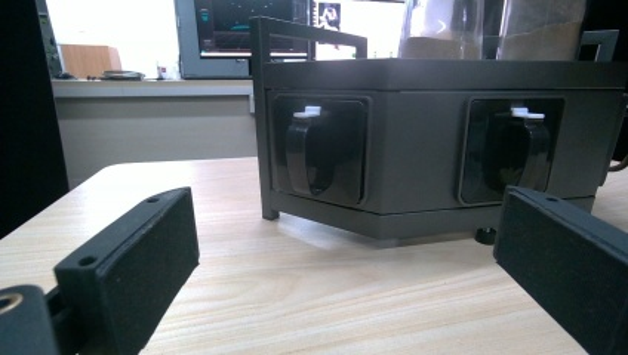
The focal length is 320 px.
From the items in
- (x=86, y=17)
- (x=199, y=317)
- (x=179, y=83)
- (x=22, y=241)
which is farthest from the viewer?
(x=86, y=17)

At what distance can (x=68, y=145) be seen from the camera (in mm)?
1365

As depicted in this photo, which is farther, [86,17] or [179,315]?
[86,17]

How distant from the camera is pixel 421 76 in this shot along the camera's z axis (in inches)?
8.21

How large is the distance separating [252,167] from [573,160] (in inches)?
15.24

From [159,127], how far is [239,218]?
4.398 ft

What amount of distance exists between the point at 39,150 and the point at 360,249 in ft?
4.298

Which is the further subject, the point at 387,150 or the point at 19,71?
the point at 19,71

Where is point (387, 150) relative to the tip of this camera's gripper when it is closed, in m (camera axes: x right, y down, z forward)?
(0.039, -0.026, 0.102)

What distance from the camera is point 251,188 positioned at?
1.302ft

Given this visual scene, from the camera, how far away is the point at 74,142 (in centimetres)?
136.9

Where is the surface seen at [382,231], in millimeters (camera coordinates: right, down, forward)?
(51, 39, 238)

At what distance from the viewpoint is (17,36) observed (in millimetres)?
1019

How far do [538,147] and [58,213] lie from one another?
42.1 cm

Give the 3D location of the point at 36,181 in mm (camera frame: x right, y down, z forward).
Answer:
(-968, 10, 1113)

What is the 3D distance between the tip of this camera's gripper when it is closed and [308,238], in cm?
16.2

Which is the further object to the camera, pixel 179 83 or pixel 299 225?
pixel 179 83

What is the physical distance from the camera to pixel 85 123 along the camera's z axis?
135.2cm

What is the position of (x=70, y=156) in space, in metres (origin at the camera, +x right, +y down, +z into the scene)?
(-1.055, -0.097, 1.382)

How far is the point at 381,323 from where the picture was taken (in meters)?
0.177

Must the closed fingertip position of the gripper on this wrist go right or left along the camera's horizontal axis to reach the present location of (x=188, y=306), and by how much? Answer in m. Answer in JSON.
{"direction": "left", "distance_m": 0.083}

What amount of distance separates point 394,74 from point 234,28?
1765 mm

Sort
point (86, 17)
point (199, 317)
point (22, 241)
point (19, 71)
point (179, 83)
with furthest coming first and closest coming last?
point (86, 17) > point (179, 83) > point (19, 71) > point (22, 241) > point (199, 317)

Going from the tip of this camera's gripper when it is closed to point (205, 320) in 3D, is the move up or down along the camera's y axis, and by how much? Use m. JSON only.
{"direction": "down", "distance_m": 0.072}

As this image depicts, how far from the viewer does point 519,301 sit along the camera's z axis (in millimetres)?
188

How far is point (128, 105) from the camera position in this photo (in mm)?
1382

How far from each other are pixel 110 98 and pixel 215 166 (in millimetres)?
1153
